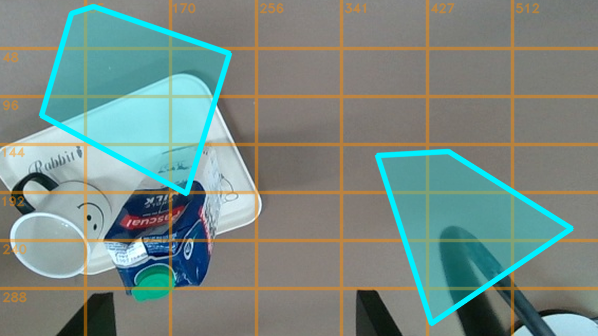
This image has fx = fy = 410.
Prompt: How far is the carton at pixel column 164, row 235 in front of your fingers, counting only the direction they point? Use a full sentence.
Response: Measured along the approach axis, the fingertips are short of the carton at pixel column 164, row 235 by 6.4 in.

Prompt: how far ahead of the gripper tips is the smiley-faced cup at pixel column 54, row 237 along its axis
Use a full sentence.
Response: Looking down the gripper's axis, the fingertips are behind the smiley-faced cup at pixel column 54, row 237 by 14.0 in.

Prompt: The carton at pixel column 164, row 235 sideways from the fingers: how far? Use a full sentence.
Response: The horizontal offset in the image from the tool tip to the carton at pixel column 164, row 235 is 2.6 in to the left.

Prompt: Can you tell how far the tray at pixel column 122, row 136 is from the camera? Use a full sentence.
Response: Looking through the camera, the tray at pixel column 122, row 136 is about 20.0 in away.

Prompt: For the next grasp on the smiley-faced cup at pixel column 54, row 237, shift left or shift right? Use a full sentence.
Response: For alignment with the smiley-faced cup at pixel column 54, row 237, the direction of travel is left.

